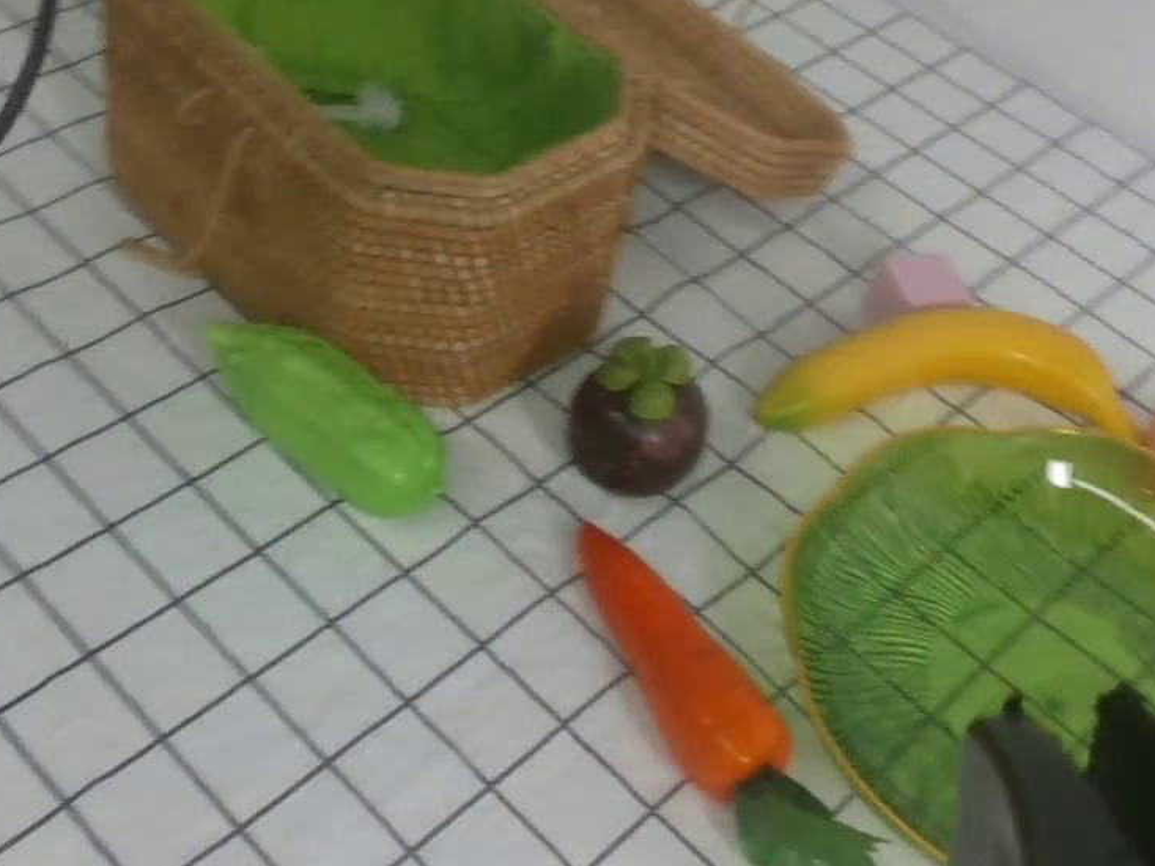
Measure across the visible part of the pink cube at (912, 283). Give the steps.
Physical size ≈ 4.6 cm
Edges: (868, 292), (959, 274)
Size in pixels = √((959 − 868)² + (292 − 274)²) = 93 px
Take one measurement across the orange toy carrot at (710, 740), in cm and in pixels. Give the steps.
Physical size ≈ 4.2 cm
Edges: (678, 766), (767, 697)
Size in pixels = √((767 − 678)² + (766 − 697)²) = 113 px
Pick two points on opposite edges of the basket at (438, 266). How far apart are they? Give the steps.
Physical size ≈ 25.5 cm
Edges: (109, 129), (612, 261)
Size in pixels = √((612 − 109)² + (261 − 129)²) = 520 px
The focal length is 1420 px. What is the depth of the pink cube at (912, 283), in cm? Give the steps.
Depth = focal length × physical size / size in pixels = 1420 × 4.6 / 93 = 70.2 cm
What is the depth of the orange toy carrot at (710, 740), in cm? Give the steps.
Depth = focal length × physical size / size in pixels = 1420 × 4.2 / 113 = 52.8 cm
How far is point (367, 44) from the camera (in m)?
0.762
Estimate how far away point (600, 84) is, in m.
0.652
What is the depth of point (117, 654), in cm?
55.7
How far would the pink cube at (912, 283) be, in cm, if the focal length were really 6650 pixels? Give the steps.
Depth = focal length × physical size / size in pixels = 6650 × 4.6 / 93 = 328.9 cm
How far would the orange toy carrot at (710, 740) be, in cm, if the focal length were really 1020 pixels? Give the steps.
Depth = focal length × physical size / size in pixels = 1020 × 4.2 / 113 = 37.9 cm
